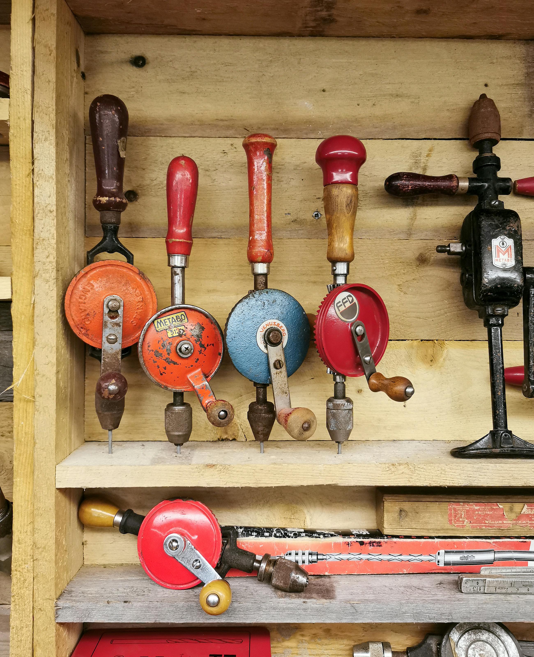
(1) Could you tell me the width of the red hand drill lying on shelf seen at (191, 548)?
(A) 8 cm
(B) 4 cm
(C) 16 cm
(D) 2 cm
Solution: (A)
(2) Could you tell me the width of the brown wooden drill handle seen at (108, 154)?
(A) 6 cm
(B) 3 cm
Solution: (B)
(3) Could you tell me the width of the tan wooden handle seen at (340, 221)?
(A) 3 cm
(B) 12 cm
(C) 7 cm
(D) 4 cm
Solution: (A)
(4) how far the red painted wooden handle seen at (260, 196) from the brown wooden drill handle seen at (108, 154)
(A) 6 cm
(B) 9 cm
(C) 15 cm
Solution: (C)
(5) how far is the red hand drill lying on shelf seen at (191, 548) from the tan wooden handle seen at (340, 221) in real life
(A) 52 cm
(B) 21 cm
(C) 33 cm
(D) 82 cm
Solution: (C)
